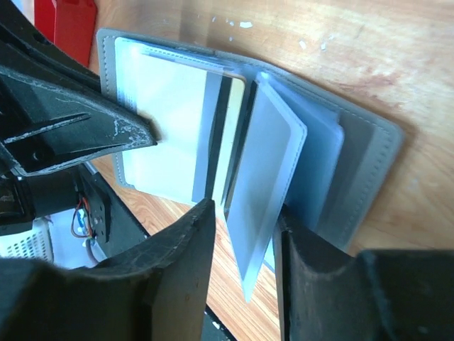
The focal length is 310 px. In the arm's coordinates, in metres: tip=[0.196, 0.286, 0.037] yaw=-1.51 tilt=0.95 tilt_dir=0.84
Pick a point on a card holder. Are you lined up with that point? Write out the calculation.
Card holder: pixel (294, 148)
Spot straight below the gripper: (245, 204)
Offset right in the image ≈ 0.039 m
Offset up in the image ≈ 0.036 m
Image right, in the arm's axes = (cos(yaw), sin(yaw)) = (cos(-1.51), sin(-1.51)) = (0.061, -0.998)
Image up, in the arm's axes = (-sin(yaw), cos(yaw)) = (0.998, 0.061)
Move = offset right * image right + offset up * image up = 0.039 * (0.061, -0.998) + 0.036 * (0.998, 0.061) = (0.038, -0.037) m
Goal = tip + move = (0.196, 0.286) + (0.038, -0.037) = (0.234, 0.249) m
Distance to move = sqrt(0.038^2 + (-0.037)^2) = 0.053 m
Lined up (within 0.02 m)? 0.053 >= 0.02, so no
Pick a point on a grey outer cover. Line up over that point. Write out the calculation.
Grey outer cover: pixel (374, 136)
Spot straight below the gripper: (245, 204)
Offset right in the image ≈ 0.053 m
Offset up in the image ≈ 0.038 m
Image right, in the arm's axes = (cos(yaw), sin(yaw)) = (cos(-1.51), sin(-1.51)) = (0.061, -0.998)
Image up, in the arm's axes = (-sin(yaw), cos(yaw)) = (0.998, 0.061)
Move = offset right * image right + offset up * image up = 0.053 * (0.061, -0.998) + 0.038 * (0.998, 0.061) = (0.041, -0.051) m
Goal = tip + move = (0.196, 0.286) + (0.041, -0.051) = (0.237, 0.235) m
Distance to move = sqrt(0.041^2 + (-0.051)^2) = 0.065 m
Lined up before the move (within 0.02 m)? 0.065 >= 0.02, so no
